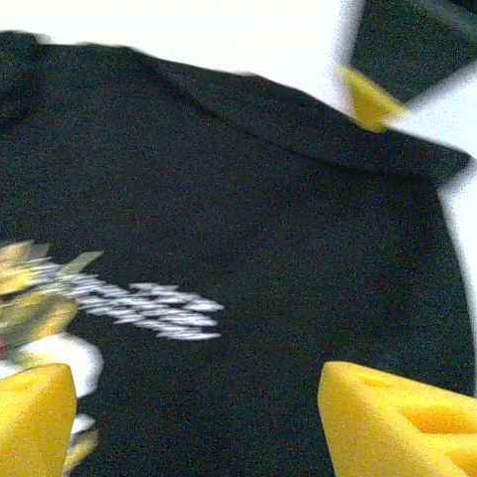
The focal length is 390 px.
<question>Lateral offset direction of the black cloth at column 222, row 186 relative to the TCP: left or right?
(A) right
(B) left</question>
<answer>(A)</answer>
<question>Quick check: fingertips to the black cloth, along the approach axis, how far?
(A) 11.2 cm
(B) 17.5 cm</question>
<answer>(B)</answer>
